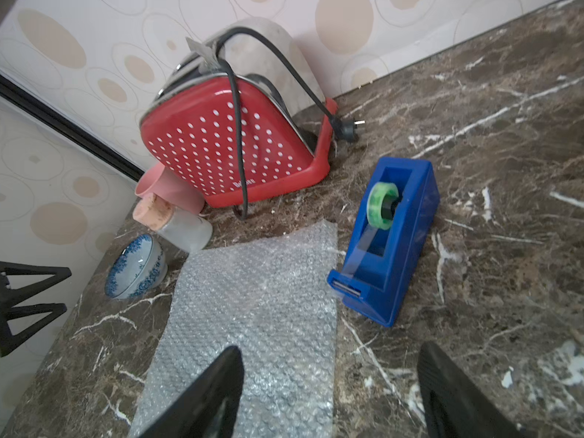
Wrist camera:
**Which side of centre, right or left, is the only one the blue tape dispenser near x=398, y=239 is present in?**
right

**If the photo were rotated a quarter turn counterclockwise, would the blue tape dispenser near x=398, y=239 end up nearer the top or bottom?**
top

